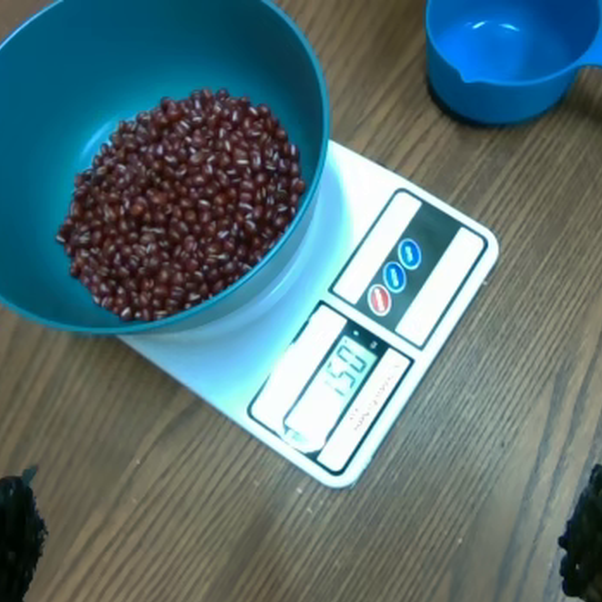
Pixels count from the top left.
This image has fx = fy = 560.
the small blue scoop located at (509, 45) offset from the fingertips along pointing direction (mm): 287
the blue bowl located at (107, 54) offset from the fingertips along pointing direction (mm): 236
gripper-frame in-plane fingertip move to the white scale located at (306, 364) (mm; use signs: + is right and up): -4, -73
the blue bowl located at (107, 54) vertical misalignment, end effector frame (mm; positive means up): 66
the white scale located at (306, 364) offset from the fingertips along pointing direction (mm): 166
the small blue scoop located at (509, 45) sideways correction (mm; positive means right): 113
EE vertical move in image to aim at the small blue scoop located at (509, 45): up
